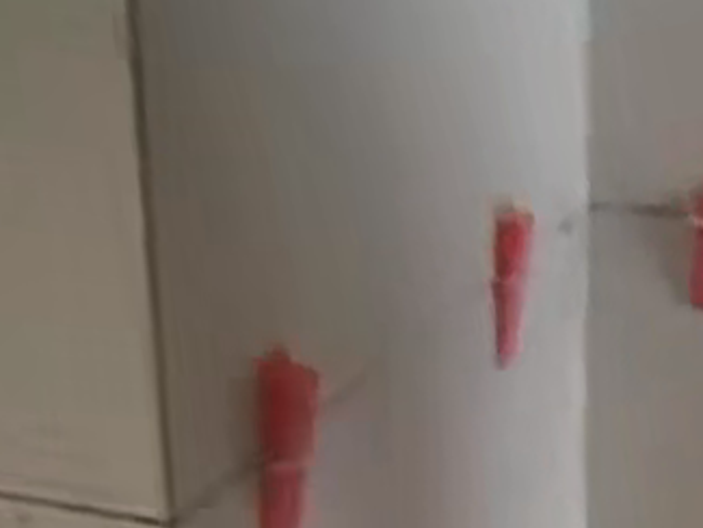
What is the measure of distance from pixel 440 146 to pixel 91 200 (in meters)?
0.178

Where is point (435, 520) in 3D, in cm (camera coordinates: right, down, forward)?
(4.7, 14.2, 91.9)

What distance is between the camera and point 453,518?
0.925 m

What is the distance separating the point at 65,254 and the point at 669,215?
1.286ft

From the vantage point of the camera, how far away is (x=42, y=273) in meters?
0.672

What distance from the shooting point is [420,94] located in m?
0.744

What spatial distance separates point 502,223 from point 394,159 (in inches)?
2.99

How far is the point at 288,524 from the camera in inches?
24.51

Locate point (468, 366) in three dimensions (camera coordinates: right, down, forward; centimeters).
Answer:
(6.1, 5.4, 86.6)

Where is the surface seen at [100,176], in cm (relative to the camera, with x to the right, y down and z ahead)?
(-9.8, -3.4, 65.9)

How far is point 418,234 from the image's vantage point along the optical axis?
0.795 metres

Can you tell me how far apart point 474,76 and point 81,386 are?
23.2 centimetres

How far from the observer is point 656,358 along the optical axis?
0.935 metres

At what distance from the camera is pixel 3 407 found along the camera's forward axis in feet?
2.280

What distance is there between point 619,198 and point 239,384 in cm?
32.2

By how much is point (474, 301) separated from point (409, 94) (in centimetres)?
13.9

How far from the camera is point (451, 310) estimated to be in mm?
836

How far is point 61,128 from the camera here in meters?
0.646
